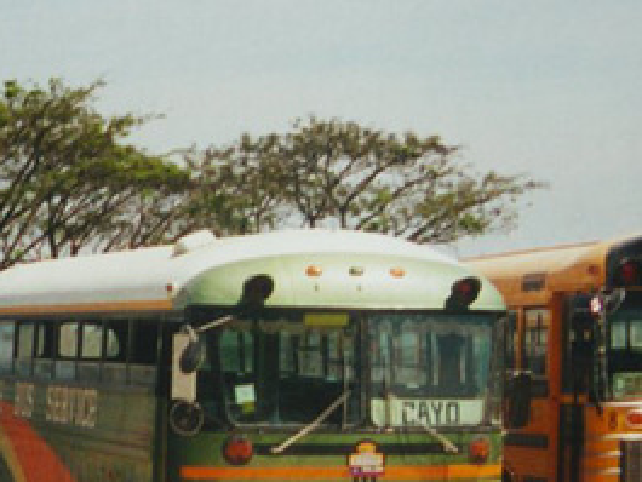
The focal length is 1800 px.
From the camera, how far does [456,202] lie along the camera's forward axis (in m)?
46.1

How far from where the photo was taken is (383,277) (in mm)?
12590

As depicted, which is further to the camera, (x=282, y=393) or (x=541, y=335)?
(x=541, y=335)

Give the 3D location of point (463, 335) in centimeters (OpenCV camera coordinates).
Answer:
(100, 67, 1280)

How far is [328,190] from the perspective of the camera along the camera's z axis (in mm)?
44726

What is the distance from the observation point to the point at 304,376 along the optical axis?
1240 centimetres

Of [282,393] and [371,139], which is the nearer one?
[282,393]

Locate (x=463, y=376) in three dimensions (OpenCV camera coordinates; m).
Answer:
(1.01, 0.96, 12.84)

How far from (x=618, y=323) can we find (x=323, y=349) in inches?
101

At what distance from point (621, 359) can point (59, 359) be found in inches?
180

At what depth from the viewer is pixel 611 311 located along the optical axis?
13676 millimetres

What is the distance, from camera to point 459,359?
12833 mm

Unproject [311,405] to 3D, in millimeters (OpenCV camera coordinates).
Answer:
(-66, 1132, 12396)

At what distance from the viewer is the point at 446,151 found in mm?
45707

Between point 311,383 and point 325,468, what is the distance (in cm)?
59

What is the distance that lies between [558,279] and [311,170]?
3030 centimetres

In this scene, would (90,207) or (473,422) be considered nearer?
(473,422)

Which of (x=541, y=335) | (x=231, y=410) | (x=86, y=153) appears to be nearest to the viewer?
(x=231, y=410)

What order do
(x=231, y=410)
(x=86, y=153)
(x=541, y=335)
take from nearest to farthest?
1. (x=231, y=410)
2. (x=541, y=335)
3. (x=86, y=153)

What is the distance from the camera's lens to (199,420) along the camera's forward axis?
474 inches

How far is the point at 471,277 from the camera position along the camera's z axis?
12.8m

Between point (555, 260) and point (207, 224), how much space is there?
2889 cm

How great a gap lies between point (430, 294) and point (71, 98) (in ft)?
86.2
